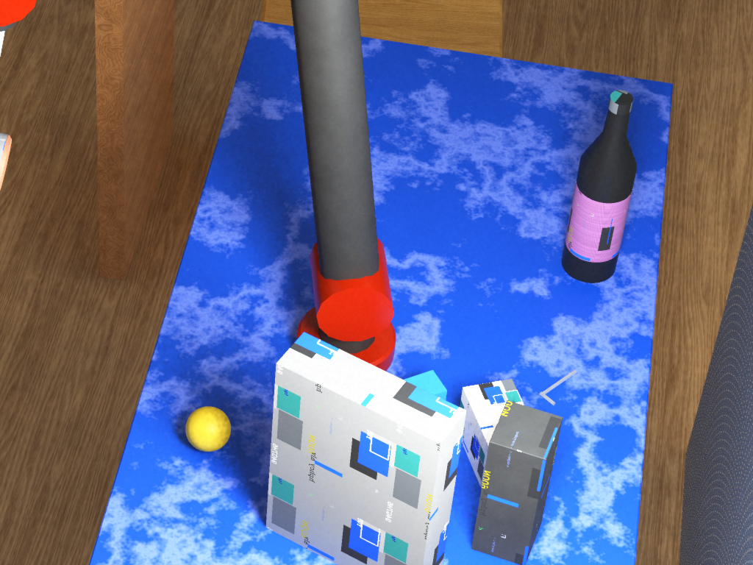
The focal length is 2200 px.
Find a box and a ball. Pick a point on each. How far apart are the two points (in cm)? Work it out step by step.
Box: pixel (359, 460), depth ≈ 249.5 cm
Ball: pixel (208, 429), depth ≈ 271.6 cm
Offset in the image plane ≈ 19.0 cm
Depth offset = 271.6 - 249.5 = 22.1 cm
Straight-line distance = √(offset in the image plane² + depth offset²) = √(19.0² + 22.1²) = 29.1 cm
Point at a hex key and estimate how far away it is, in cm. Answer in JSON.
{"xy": [554, 386], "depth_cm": 287.2}
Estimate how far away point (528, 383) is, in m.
2.878
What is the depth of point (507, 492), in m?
2.583
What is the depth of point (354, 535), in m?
2.589
